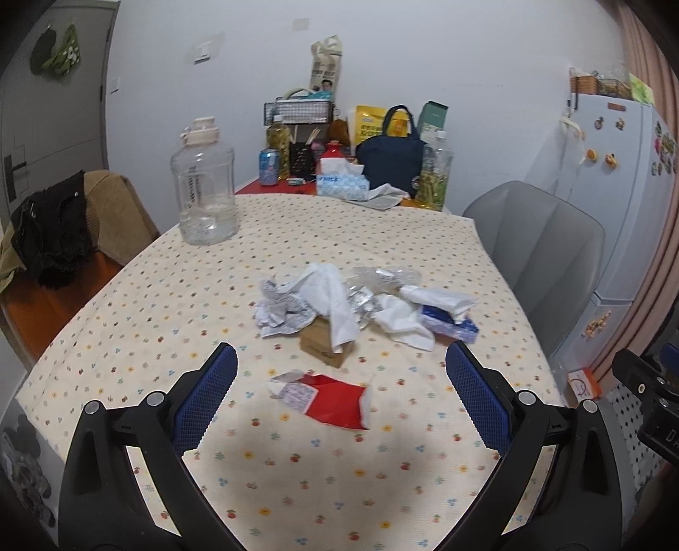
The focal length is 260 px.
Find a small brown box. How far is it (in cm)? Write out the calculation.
Pixel: (325, 348)
Opposite edges: (305, 327), (344, 360)
Span in pixels = √((344 − 305)² + (360 − 327)²) = 51 px
Real span ≈ 5.0 cm
Depth = focal length × real span / span in pixels = 260 × 5.0 / 51 = 25.5 cm
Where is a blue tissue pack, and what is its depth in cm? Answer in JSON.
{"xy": [450, 324], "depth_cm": 26.2}
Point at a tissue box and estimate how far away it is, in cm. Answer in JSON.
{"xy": [342, 180], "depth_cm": 67.2}
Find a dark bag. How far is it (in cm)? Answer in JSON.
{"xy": [391, 161], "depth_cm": 73.0}
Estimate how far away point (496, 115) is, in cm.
86.3
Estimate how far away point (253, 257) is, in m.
0.42
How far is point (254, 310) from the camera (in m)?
0.31
